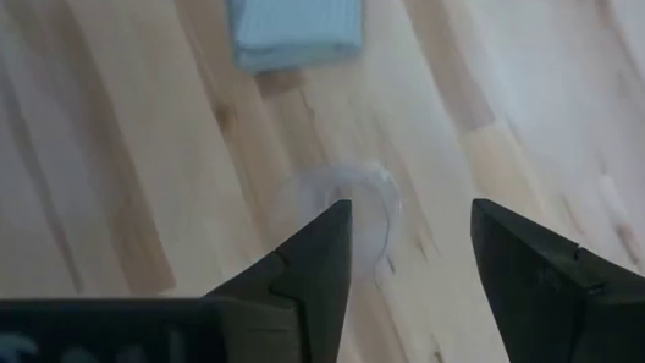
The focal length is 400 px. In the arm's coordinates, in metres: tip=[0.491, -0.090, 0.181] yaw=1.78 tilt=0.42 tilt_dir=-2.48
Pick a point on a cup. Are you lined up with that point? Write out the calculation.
Cup: pixel (373, 209)
Where the gripper would land: (437, 174)
Gap right in the image ≈ -0.049 m
Gap up in the image ≈ -0.027 m
Image right, in the arm's axes = (cos(yaw), sin(yaw)) = (cos(1.78), sin(1.78)) = (-0.208, 0.978)
Image up, in the arm's axes = (-sin(yaw), cos(yaw)) = (-0.978, -0.208)
Move = gap right * image right + gap up * image up = -0.049 * (-0.208, 0.978) + (-0.027) * (-0.978, -0.208) = (0.037, -0.042) m
Target = tip + move = (0.491, -0.090) + (0.037, -0.042) = (0.528, -0.132) m
Distance to move = sqrt(0.037^2 + (-0.042)^2) = 0.056 m
Lined up (within 0.02 m)? 0.056 >= 0.02, so no
